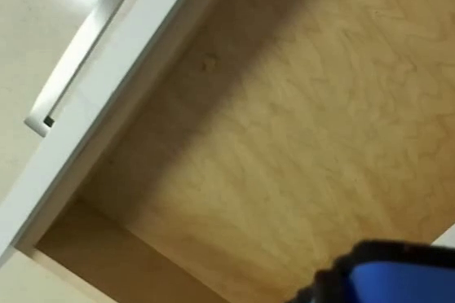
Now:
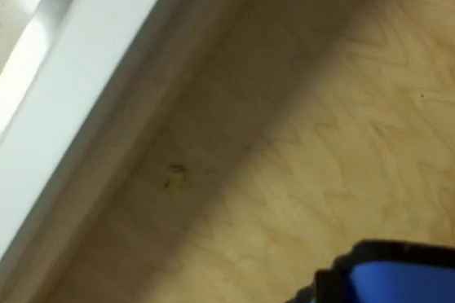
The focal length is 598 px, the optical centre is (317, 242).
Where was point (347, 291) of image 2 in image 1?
on the gripper
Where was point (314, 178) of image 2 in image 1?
[303, 68]
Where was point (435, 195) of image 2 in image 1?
[384, 83]
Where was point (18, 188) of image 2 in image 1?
[137, 36]
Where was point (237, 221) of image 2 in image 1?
[250, 97]
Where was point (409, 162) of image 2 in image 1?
[367, 59]
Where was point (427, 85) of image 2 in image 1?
[380, 5]
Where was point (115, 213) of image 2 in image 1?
[166, 88]
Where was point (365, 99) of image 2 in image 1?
[339, 13]
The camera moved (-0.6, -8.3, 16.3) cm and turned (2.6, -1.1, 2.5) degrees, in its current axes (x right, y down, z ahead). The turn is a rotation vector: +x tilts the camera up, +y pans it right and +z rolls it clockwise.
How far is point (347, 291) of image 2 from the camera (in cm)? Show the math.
In image 1: it moves with the camera, so can't triangulate
Estimated depth ≈ 15.8 cm
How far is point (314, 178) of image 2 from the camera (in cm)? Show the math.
In image 1: (303, 68)
Lens distortion: small
Without the rotation = (303, 68) rotated by (-2.6, 1.1, -2.5) degrees = (308, 98)
Shift in y = 98 - 178 = -80 px
Pixels from centre = 98 - 242 = -144 px
Depth = (focal length * move down - pixels from centre * move ahead) / shift = (598 * (-8.3) - (-144) * 16.3) / (-80) = (-4963.4 - (-2347.2)) / (-80) = -2616.2 / (-80) = 32.7 cm
